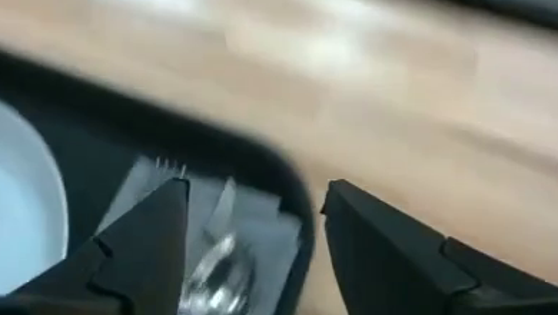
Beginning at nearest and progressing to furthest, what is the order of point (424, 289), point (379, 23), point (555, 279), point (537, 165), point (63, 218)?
point (424, 289) → point (63, 218) → point (555, 279) → point (537, 165) → point (379, 23)

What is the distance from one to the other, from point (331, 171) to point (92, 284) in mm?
289

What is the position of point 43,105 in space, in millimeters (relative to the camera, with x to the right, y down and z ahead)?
(-182, -40, 339)

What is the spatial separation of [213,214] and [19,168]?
0.443 ft

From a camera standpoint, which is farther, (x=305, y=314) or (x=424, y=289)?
(x=305, y=314)

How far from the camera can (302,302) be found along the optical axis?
0.293 metres

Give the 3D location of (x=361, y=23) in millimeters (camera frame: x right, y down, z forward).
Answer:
(73, -121, 426)

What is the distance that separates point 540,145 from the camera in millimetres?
379

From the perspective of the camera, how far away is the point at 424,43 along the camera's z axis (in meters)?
0.421

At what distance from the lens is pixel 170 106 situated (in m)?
0.355

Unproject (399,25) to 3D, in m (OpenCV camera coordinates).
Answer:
(0.108, -0.121, 0.431)

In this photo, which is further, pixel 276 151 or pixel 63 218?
pixel 276 151

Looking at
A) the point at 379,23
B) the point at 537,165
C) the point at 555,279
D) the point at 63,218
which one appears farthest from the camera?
the point at 379,23

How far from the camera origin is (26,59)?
1.098ft

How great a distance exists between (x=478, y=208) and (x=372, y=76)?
129mm

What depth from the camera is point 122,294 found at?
0.059 meters

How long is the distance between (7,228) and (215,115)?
16.4cm

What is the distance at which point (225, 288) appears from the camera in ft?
0.900

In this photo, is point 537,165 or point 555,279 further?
point 537,165

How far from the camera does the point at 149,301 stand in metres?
0.071

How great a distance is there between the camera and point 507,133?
381 millimetres

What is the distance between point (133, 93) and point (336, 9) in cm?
20.4

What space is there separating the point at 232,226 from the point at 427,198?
14.1cm
